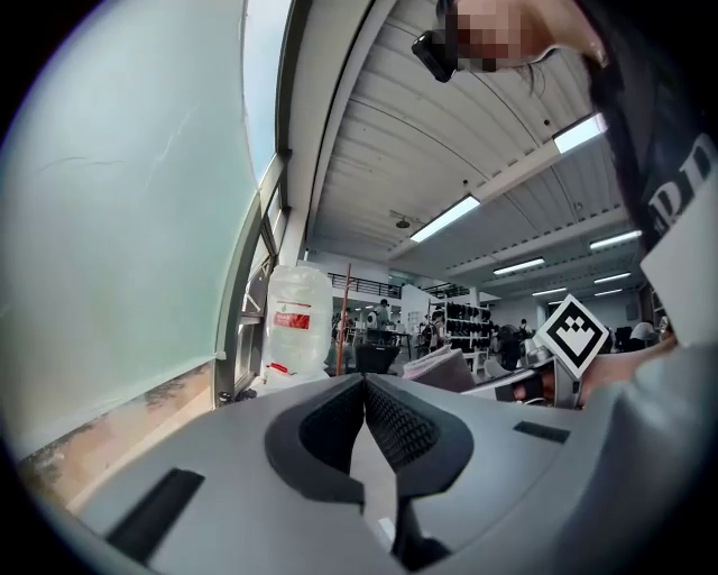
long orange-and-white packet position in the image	Not in this picture
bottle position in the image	column 297, row 332
